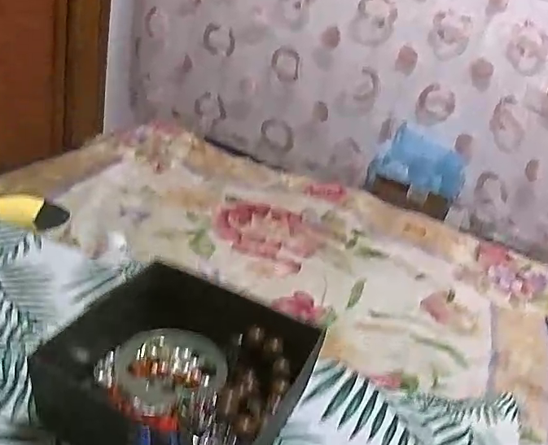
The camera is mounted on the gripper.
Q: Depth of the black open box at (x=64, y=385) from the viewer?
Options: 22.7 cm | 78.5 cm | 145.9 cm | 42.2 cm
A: 22.7 cm
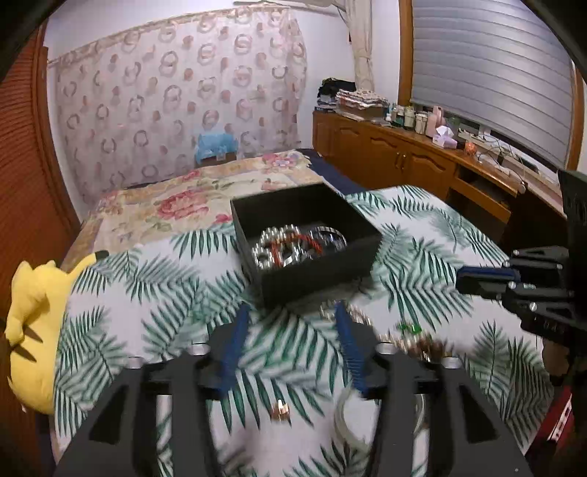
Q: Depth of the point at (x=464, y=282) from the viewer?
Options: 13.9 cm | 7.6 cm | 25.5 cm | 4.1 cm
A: 13.9 cm
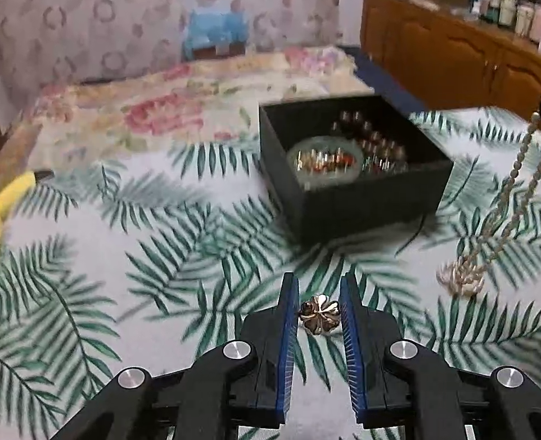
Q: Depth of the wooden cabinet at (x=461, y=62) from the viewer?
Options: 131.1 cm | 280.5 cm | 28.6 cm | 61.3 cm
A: 131.1 cm
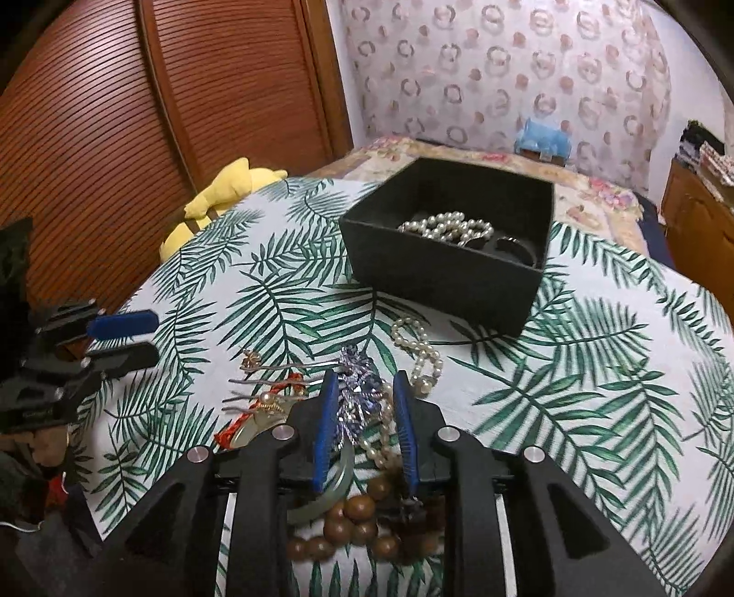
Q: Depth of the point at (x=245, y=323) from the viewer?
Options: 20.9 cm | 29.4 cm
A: 20.9 cm
